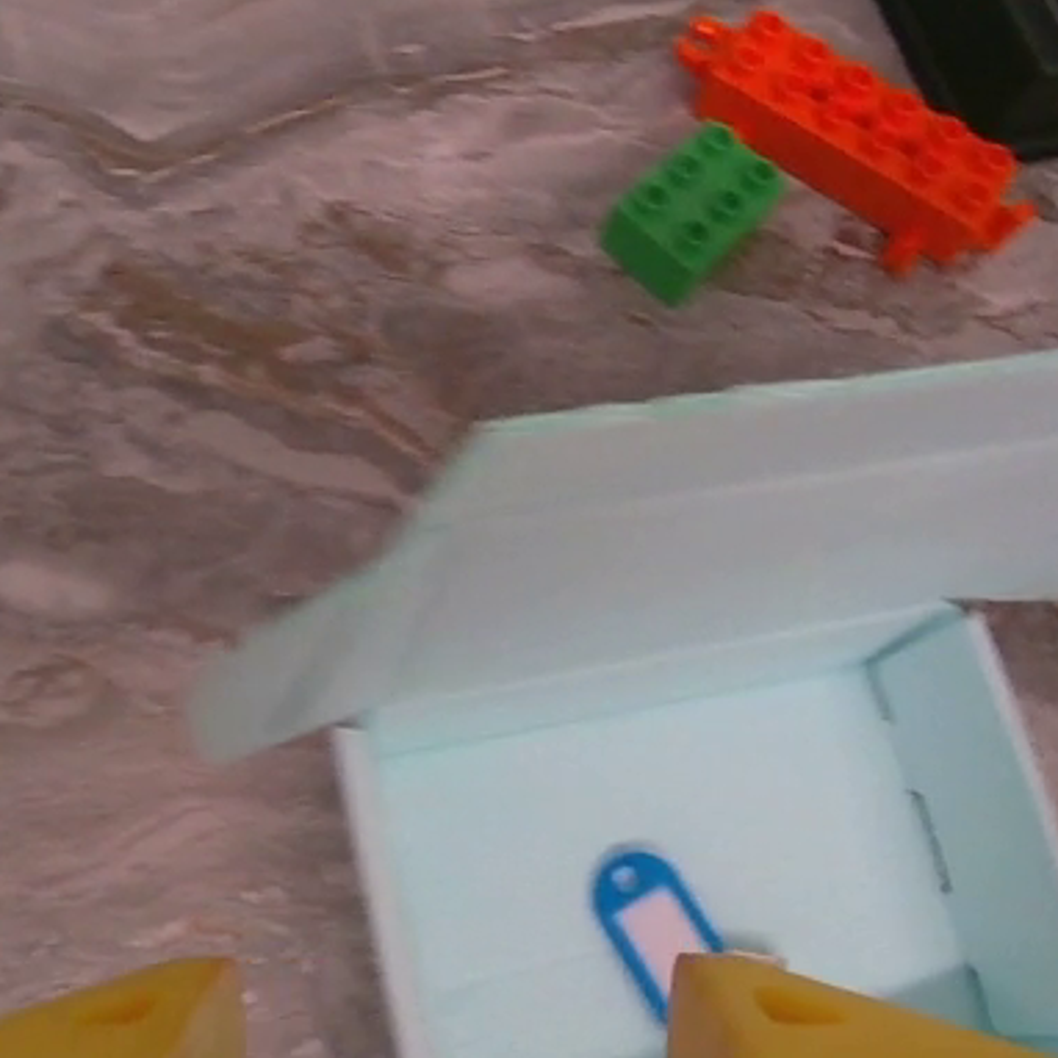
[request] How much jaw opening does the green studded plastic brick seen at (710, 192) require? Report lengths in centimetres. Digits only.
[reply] 3.2
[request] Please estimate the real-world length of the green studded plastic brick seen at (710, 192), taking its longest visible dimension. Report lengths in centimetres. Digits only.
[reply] 5.0
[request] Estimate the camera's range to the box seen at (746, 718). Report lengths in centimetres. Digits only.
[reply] 28.6
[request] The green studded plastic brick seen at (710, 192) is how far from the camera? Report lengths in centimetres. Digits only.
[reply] 31.5
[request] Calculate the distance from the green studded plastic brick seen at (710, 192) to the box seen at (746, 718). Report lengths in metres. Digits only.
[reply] 0.153
